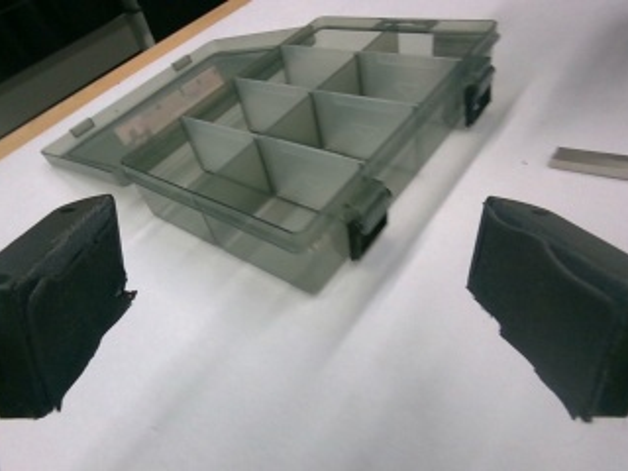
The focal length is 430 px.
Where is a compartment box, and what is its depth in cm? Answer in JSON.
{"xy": [273, 140], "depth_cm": 21.2}
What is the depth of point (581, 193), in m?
0.198
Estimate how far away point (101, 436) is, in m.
0.170
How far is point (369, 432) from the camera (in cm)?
14.7
